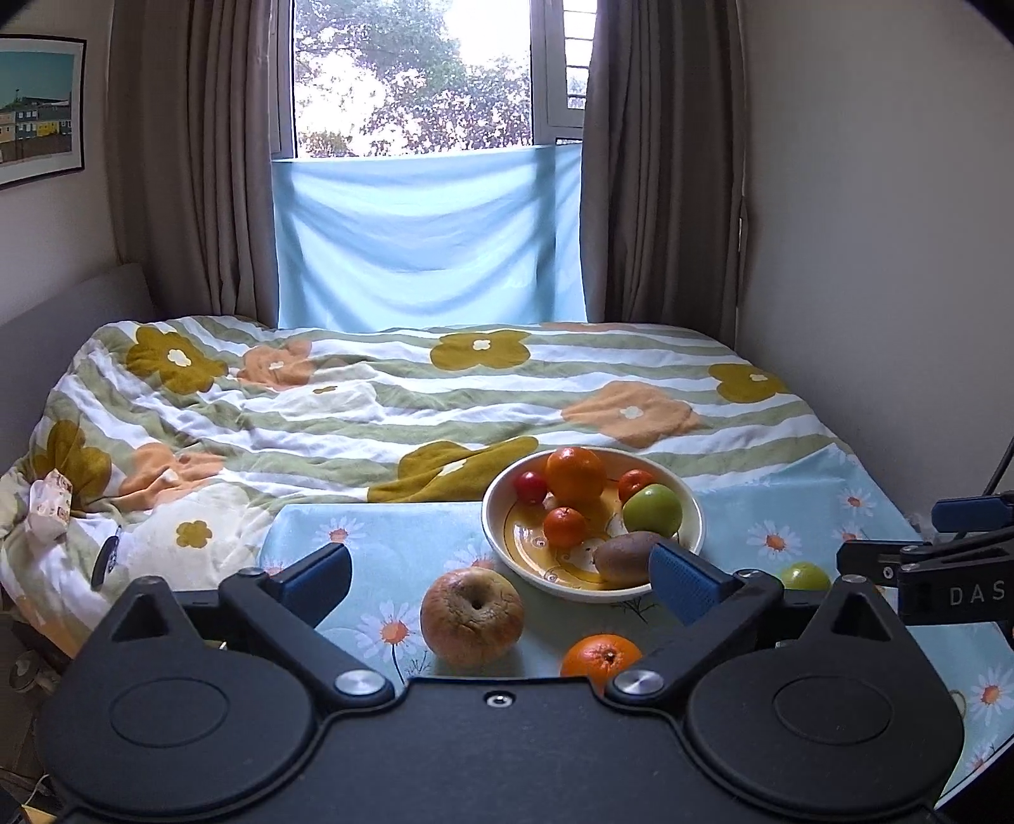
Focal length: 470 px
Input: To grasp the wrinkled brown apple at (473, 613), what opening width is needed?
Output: 7.0 cm
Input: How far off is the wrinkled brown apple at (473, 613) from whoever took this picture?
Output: 29.3 cm
